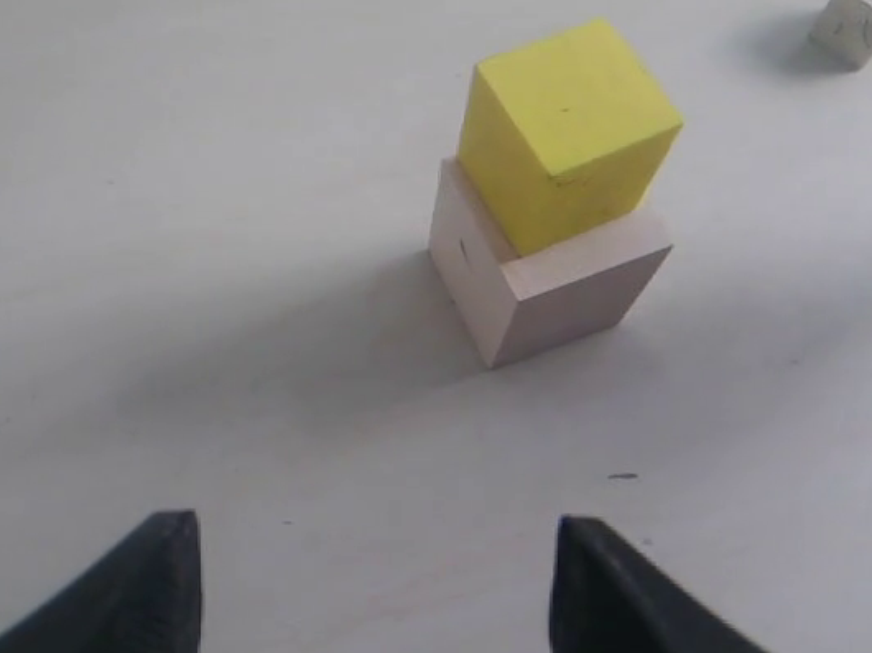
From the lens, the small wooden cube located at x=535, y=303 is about 14 in away.
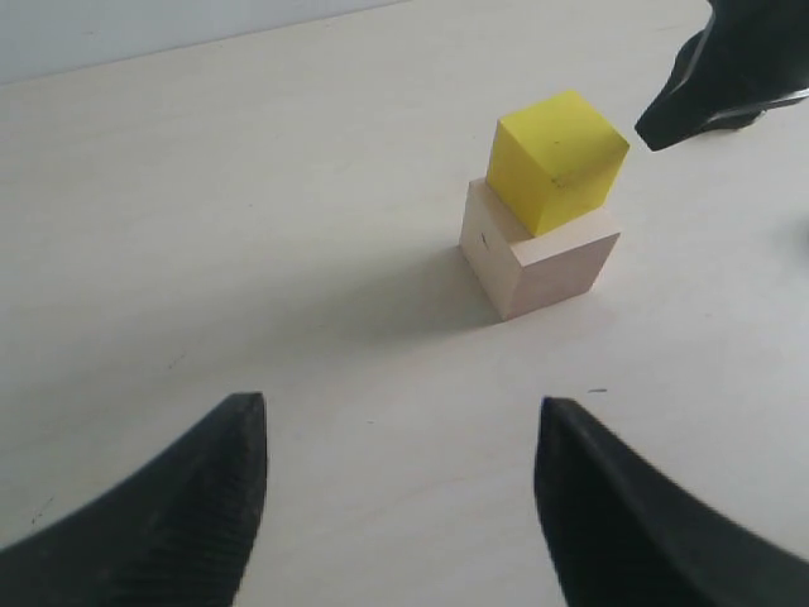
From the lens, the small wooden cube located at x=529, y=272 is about 17 in away.
